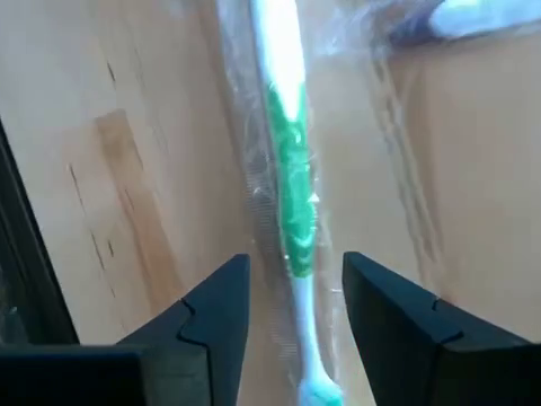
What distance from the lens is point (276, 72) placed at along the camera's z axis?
0.11 m

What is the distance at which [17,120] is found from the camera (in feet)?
0.43

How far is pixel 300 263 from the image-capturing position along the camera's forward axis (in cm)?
10.9

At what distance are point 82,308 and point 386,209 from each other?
0.12m

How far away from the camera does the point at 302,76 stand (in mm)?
109

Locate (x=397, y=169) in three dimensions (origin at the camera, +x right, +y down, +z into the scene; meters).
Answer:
(0.039, -0.010, 0.112)

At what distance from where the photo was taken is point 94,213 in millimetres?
133

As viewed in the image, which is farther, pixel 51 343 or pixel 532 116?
pixel 51 343

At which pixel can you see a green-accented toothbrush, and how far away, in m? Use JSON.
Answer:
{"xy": [287, 193], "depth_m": 0.107}

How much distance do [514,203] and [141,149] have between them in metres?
0.12

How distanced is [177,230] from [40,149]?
6.0 cm

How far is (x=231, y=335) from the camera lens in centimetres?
7.6

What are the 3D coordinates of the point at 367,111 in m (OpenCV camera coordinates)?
(0.030, -0.028, 0.111)

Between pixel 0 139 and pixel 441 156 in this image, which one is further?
pixel 0 139

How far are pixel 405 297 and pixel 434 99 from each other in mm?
63

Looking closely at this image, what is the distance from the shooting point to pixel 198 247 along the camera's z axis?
0.13 m

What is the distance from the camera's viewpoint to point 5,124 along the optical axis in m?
0.13

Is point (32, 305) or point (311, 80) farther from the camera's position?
point (32, 305)
